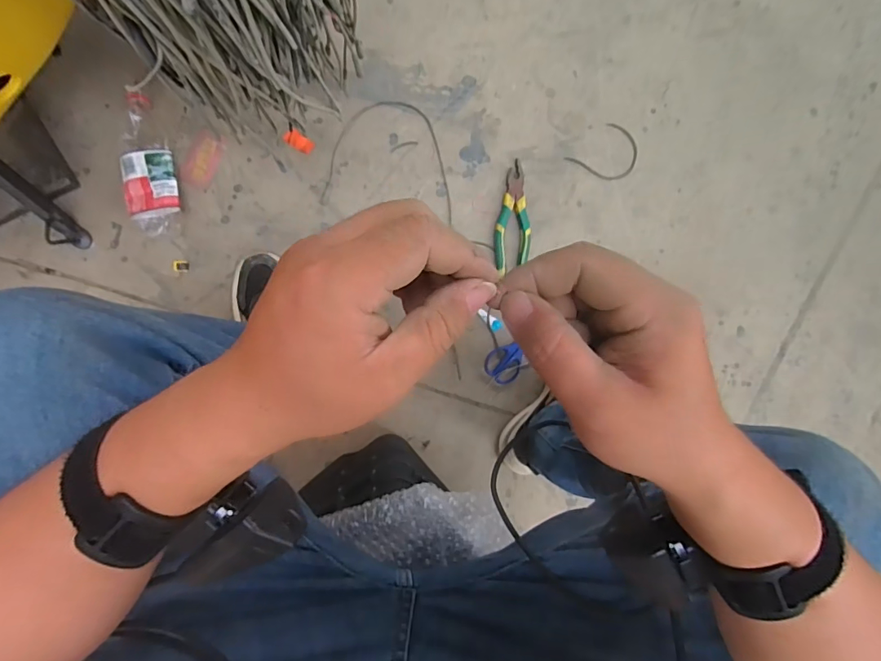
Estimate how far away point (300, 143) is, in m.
0.720
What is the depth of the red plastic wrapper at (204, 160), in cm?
71.4
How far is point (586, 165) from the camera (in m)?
0.796
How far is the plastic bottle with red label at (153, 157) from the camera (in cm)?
68.7
